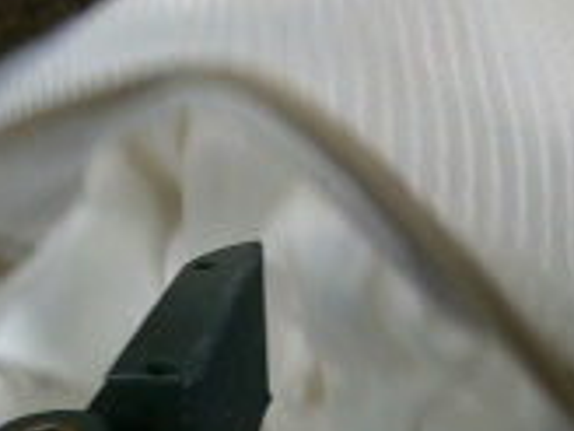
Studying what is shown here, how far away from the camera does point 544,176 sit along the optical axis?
12.0 centimetres

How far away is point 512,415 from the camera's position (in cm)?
11.5

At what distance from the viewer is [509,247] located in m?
0.111

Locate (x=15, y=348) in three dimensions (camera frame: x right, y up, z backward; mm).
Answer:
(-65, -32, -191)

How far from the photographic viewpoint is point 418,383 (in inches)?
5.47

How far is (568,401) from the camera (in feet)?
0.344

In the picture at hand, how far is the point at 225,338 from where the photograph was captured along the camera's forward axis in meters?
0.081

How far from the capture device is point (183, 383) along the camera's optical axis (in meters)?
0.070

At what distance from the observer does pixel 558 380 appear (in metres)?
0.104

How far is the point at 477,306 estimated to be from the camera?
10.4 cm
